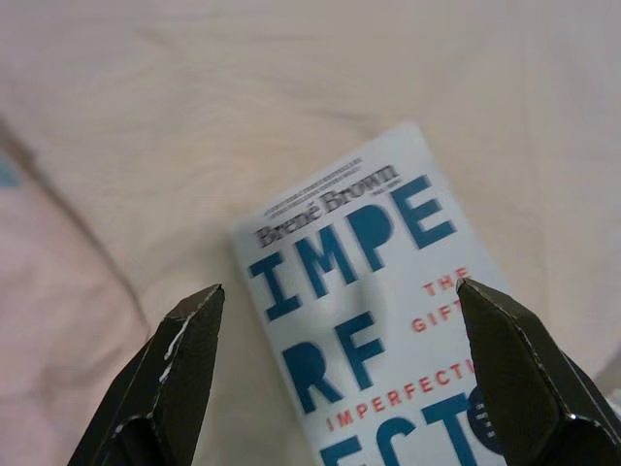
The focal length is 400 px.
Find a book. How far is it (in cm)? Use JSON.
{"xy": [354, 259], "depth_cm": 24.3}
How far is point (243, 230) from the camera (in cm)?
26.4
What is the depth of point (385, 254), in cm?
24.1
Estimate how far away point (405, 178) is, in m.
0.253
